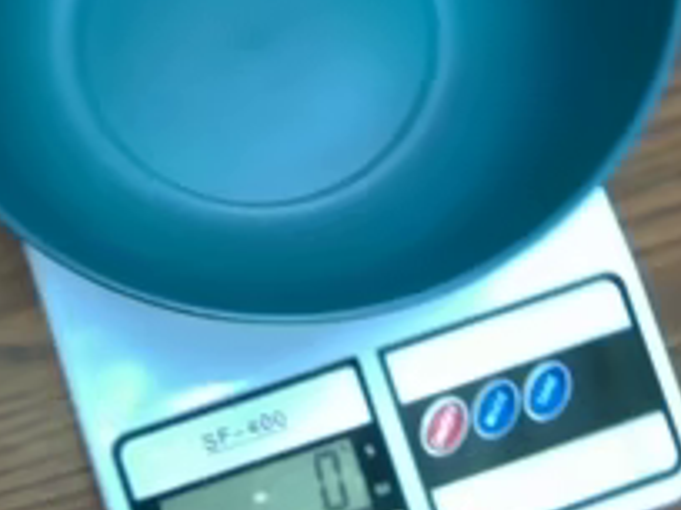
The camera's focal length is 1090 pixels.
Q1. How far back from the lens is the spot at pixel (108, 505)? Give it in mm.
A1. around 275 millimetres

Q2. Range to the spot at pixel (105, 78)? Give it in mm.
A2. around 279 millimetres

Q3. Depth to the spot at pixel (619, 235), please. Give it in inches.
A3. around 12.1 inches

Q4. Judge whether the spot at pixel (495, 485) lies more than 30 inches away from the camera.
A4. nope

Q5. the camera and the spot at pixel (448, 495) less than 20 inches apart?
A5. yep

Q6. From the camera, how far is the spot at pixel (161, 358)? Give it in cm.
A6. around 28.2 centimetres

